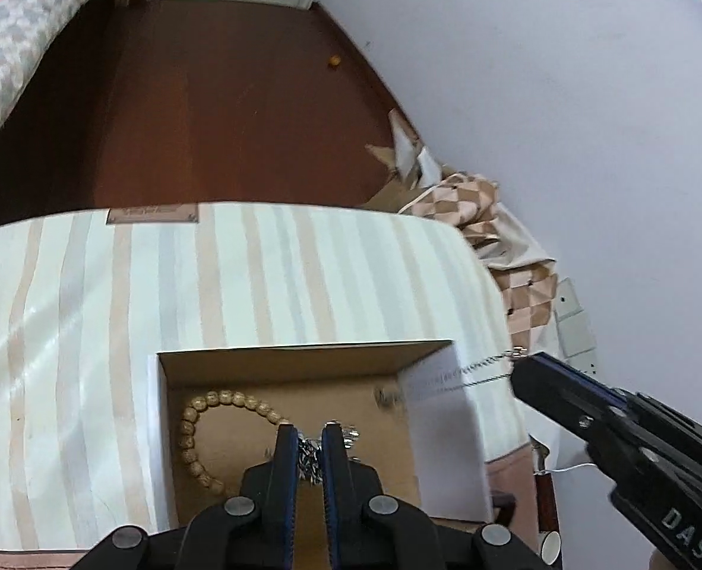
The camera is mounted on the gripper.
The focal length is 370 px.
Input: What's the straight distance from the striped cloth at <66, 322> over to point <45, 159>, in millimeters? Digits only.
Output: 856
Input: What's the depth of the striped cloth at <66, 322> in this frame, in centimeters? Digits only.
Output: 18.3
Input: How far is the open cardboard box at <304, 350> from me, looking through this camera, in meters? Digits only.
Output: 0.179
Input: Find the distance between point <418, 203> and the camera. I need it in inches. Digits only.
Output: 28.6
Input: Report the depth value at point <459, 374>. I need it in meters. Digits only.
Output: 0.211
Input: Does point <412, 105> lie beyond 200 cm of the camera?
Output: no
